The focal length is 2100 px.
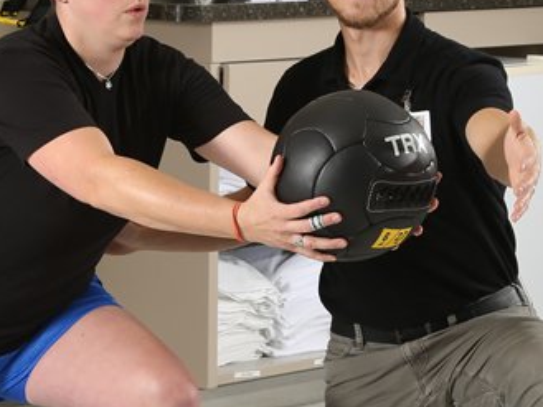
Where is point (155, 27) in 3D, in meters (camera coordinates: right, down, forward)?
(-0.28, -0.42, 5.04)

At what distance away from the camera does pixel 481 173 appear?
340cm

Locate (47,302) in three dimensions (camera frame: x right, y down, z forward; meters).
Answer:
(-0.35, 0.15, 3.24)

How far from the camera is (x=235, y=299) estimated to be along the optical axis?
5105mm

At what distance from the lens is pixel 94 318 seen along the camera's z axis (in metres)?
3.29

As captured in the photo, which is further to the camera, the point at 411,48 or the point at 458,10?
the point at 458,10

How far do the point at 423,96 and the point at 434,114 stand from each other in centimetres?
4

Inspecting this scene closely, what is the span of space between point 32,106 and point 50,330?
1.28 ft

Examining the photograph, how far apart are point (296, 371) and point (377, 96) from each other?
2.32 meters

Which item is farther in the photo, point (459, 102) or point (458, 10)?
point (458, 10)

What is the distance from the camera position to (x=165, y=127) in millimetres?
3420

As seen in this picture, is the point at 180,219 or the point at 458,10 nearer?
the point at 180,219

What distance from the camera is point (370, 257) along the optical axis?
10.5ft

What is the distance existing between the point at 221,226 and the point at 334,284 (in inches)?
26.3

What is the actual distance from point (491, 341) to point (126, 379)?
61cm

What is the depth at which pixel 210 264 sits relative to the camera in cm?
498

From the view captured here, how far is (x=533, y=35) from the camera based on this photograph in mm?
5732

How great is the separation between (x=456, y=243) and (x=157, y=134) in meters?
0.52

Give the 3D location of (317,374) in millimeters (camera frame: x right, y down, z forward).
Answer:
(118, 438, 5364)

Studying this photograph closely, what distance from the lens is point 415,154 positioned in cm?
296

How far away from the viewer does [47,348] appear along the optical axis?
3.26 m
